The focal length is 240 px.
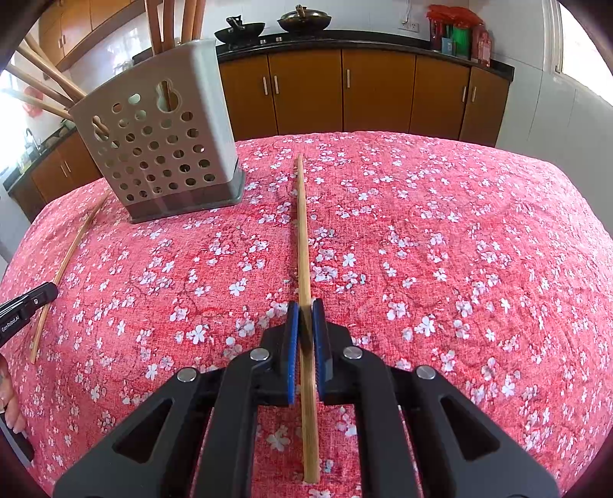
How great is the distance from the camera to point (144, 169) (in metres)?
0.158

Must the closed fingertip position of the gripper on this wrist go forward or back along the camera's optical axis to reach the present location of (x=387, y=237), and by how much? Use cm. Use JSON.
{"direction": "forward", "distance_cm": 3.2}

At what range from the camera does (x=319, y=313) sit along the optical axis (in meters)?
0.101

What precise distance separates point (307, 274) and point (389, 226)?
2.95 inches

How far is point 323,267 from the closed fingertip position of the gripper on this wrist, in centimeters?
3.3

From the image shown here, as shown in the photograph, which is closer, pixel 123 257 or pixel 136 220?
pixel 123 257

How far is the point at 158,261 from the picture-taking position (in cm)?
15.9

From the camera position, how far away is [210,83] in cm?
12.6

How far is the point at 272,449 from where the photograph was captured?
0.081m

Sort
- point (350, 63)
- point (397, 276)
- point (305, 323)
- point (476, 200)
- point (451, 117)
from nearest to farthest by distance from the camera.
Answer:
point (305, 323)
point (397, 276)
point (476, 200)
point (350, 63)
point (451, 117)

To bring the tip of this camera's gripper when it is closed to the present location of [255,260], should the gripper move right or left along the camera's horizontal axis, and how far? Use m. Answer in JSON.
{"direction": "left", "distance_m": 0.035}

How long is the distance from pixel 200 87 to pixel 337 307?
0.540ft

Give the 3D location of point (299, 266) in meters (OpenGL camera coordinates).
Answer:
(-0.004, -0.011, -0.144)

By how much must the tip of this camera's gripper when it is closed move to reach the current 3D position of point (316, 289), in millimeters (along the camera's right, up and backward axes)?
(5, 13, -9)

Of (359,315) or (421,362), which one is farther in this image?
(359,315)

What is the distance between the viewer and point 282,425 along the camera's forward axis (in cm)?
8.9

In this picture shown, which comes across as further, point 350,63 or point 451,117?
point 451,117

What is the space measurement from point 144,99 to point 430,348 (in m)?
0.240

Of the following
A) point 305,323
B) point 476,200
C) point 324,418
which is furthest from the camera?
point 476,200

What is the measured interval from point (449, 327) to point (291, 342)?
94mm

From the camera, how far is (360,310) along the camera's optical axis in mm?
127

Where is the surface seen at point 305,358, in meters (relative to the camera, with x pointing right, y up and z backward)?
(0.000, -0.054, -0.107)

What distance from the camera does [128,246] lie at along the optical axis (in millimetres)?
174

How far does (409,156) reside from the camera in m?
0.240

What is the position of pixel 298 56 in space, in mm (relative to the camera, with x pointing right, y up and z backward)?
(-37, 971, -899)

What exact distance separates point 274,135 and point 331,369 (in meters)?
1.397
